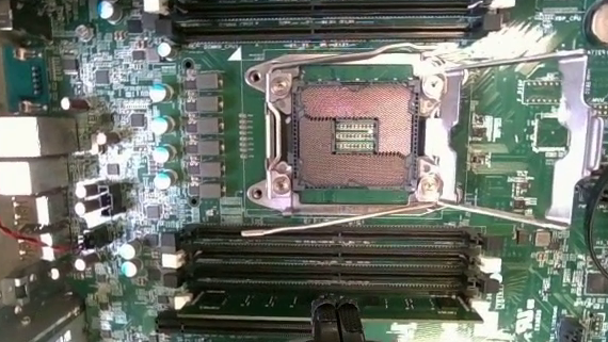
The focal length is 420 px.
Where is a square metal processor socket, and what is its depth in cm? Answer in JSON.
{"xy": [355, 134], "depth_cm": 19.8}
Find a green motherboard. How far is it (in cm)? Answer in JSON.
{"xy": [541, 124], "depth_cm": 19.4}
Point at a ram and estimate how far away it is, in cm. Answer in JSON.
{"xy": [274, 305], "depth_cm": 19.6}
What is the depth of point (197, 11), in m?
0.192
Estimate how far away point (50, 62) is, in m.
0.203
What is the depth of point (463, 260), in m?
0.201
